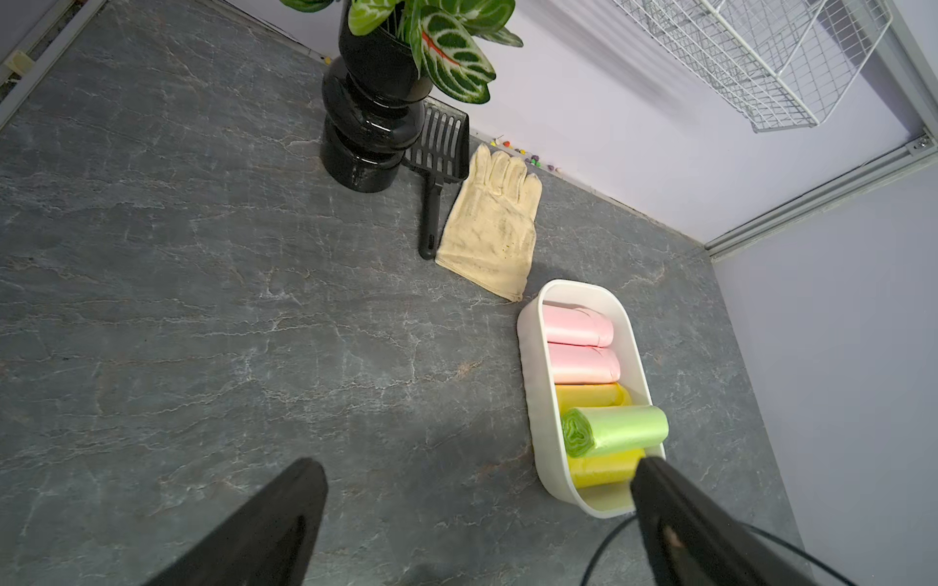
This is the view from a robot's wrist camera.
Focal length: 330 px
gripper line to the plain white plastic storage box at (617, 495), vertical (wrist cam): down: 26 centimetres
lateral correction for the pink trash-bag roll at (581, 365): right
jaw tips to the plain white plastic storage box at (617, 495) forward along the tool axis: 16 centimetres
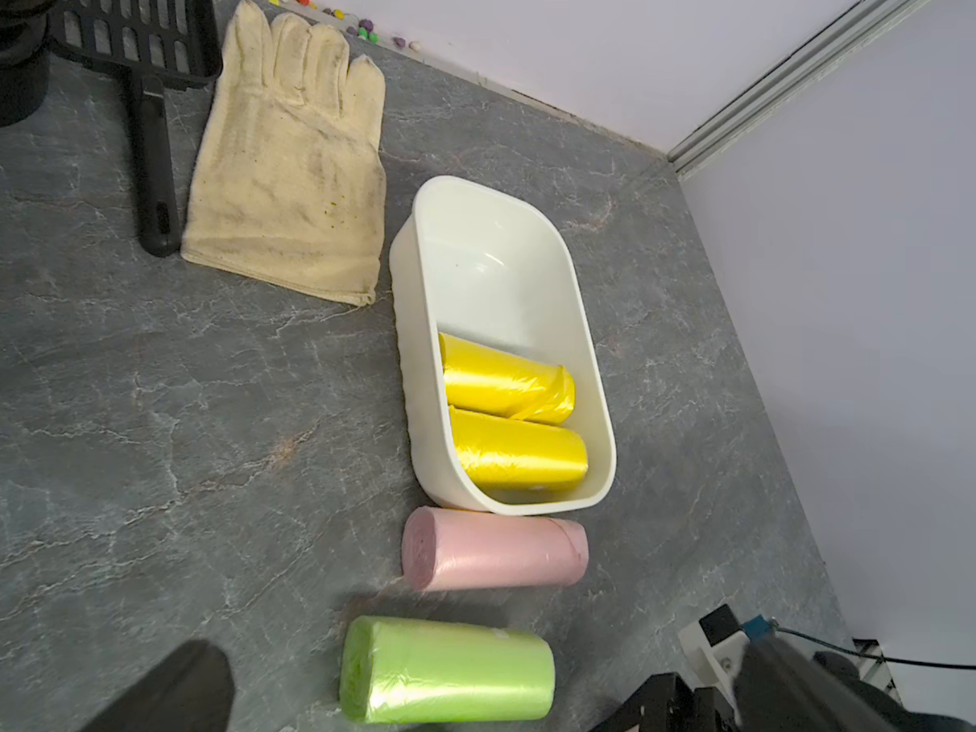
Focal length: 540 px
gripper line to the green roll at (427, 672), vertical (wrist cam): down: 19 centimetres
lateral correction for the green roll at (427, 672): left
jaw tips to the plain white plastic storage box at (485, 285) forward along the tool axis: 41 centimetres
